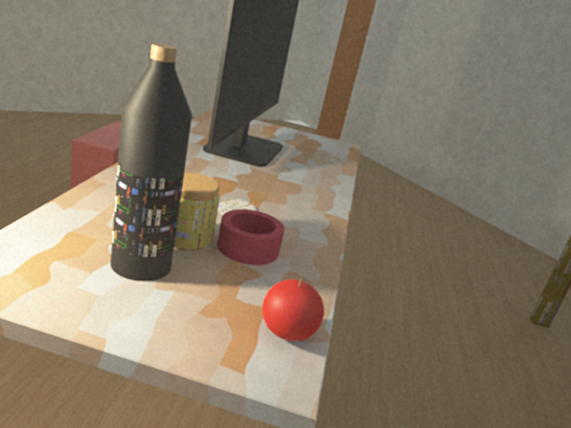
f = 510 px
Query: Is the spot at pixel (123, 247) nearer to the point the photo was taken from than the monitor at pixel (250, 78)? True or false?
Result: true
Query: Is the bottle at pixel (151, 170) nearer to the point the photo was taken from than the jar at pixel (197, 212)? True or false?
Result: true
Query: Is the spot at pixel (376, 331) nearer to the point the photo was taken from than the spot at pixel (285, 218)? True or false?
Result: false
